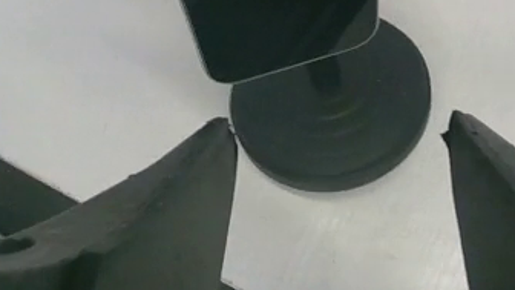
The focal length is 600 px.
<question>Check the distance from my fingertips to the stand near (330, 125). Answer in meters. Just the number.</question>
<answer>0.184</answer>
